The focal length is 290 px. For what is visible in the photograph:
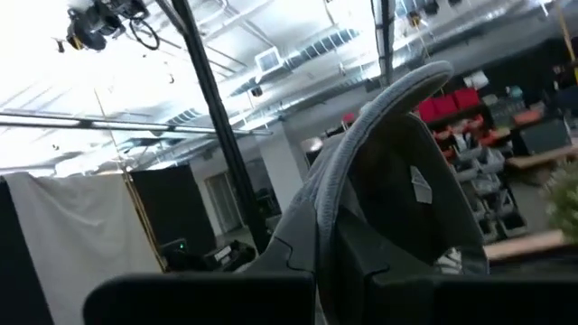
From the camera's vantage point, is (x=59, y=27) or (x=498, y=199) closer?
(x=498, y=199)

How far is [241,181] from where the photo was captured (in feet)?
2.52

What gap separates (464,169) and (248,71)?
3397 mm

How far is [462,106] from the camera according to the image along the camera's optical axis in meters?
2.09

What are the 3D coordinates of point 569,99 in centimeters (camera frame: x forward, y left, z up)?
(287.2, -279.0, 64.4)

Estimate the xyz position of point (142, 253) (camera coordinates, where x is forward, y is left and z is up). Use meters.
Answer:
(2.444, 1.252, -0.755)

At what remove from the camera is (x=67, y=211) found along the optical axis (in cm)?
200.5

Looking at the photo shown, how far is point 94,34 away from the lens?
2617mm

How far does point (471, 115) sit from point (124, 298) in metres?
2.47

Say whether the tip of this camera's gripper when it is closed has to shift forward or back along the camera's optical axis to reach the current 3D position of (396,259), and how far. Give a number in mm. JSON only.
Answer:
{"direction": "back", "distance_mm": 46}

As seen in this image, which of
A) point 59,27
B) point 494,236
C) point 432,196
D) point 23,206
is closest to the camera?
point 432,196

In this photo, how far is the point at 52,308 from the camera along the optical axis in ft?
5.67

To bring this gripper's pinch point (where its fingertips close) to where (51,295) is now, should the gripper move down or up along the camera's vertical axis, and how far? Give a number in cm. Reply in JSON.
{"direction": "down", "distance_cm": 78.2}

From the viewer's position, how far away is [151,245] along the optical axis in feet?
8.39

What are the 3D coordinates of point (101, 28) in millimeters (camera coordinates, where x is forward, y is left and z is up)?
(2573, 1688, 1217)

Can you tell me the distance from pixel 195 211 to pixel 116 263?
112.6 centimetres

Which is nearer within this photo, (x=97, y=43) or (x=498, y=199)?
(x=498, y=199)

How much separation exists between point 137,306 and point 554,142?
253.8cm

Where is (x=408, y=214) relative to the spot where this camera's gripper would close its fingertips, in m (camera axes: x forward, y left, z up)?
(0.034, -0.048, -0.006)

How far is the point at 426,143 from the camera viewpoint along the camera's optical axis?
14.4 cm

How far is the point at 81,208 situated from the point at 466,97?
2920 millimetres

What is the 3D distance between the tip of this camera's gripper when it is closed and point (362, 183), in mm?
40

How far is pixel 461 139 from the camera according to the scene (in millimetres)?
2047

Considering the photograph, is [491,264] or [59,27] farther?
[59,27]

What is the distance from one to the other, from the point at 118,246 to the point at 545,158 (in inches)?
121.72

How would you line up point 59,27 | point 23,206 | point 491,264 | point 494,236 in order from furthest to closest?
point 59,27, point 494,236, point 23,206, point 491,264

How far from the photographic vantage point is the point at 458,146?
6.756 ft
